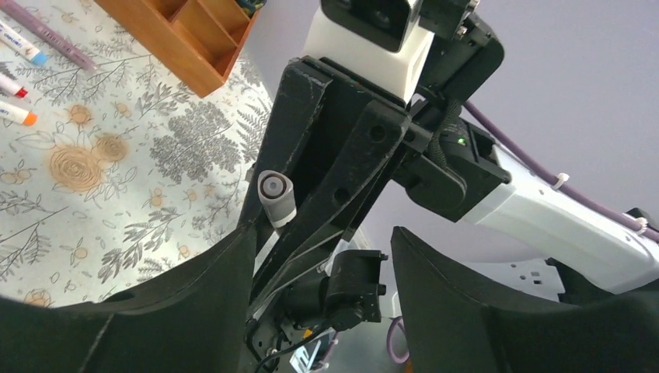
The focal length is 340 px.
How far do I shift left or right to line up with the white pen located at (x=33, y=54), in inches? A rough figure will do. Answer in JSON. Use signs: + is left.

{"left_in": 10}

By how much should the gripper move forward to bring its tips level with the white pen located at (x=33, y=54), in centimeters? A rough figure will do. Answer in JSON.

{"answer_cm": 20}

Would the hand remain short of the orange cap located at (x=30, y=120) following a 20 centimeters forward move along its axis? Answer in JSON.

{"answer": false}

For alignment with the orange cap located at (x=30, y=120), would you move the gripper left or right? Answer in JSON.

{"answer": "left"}

